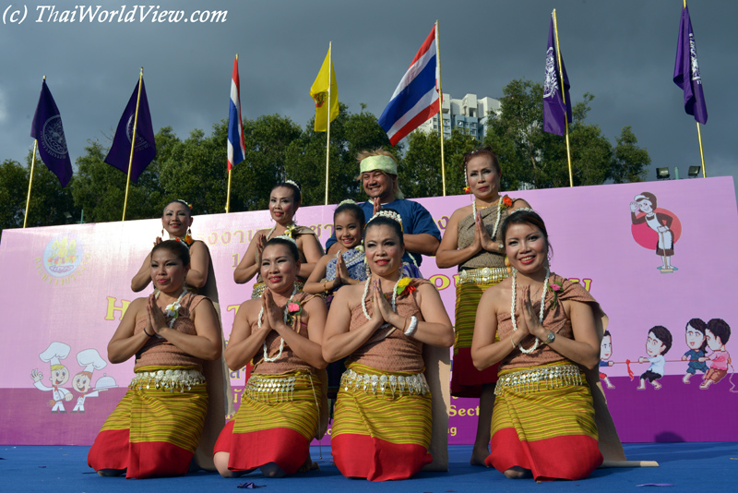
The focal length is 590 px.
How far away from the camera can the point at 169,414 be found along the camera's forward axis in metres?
3.27

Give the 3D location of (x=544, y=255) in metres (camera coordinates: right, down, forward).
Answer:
(0.91, 0.05, 3.06)

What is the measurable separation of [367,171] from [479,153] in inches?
30.6

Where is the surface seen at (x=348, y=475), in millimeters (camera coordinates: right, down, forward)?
(-102, 1124, 2898)

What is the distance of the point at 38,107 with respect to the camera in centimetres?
1056

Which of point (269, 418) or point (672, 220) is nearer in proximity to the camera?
point (269, 418)

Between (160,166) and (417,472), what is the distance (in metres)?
28.2

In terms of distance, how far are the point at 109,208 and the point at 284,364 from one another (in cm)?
2531

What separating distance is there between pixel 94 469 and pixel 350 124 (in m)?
22.9

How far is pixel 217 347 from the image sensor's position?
3408mm

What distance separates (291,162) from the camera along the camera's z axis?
25.1m

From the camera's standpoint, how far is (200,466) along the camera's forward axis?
3471 millimetres

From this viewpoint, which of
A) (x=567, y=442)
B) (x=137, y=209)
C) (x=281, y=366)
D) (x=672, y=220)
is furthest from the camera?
(x=137, y=209)

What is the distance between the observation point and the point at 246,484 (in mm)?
2689

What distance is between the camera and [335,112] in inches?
437

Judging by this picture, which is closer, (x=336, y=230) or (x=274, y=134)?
(x=336, y=230)

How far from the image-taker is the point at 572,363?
9.72 feet

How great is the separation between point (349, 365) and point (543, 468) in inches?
42.9

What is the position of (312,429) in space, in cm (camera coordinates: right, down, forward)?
(-30, 97, 314)

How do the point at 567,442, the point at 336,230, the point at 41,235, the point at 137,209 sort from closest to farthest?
the point at 567,442
the point at 336,230
the point at 41,235
the point at 137,209

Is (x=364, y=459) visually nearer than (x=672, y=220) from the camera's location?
Yes

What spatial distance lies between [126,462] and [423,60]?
7169 mm

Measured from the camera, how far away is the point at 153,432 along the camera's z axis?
320cm
